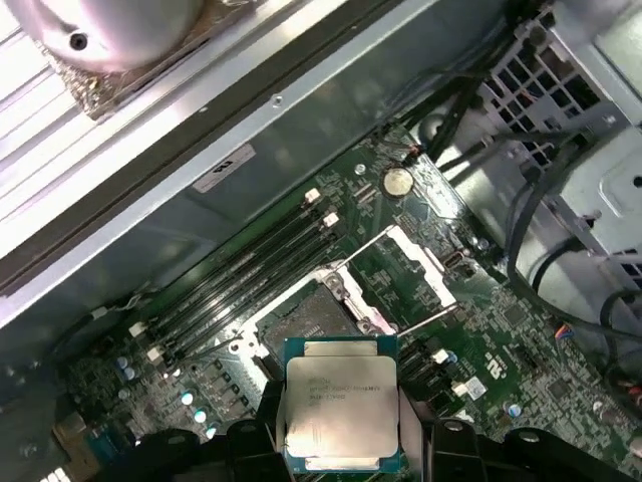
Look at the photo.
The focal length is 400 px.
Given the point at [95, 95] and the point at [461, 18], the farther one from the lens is the point at [95, 95].
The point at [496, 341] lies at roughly 0.27 meters from the camera.
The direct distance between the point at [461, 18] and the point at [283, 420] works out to 0.21 meters.
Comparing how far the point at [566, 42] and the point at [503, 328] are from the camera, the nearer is the point at [566, 42].
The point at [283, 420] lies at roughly 0.14 meters from the camera.
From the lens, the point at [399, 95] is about 0.25 meters away.
